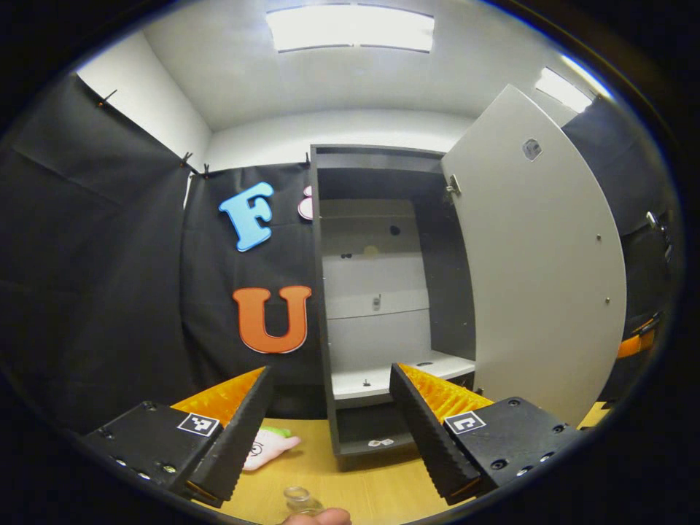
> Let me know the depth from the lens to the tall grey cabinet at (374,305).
67.5 centimeters
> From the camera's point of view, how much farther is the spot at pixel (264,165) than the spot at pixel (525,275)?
77.6 centimeters
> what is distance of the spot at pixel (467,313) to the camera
50.2 centimeters
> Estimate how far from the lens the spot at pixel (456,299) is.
55.7 centimeters
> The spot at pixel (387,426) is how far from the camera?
45.9 centimeters
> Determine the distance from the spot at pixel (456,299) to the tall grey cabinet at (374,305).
23.9 centimeters
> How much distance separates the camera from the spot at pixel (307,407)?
72.2 centimeters
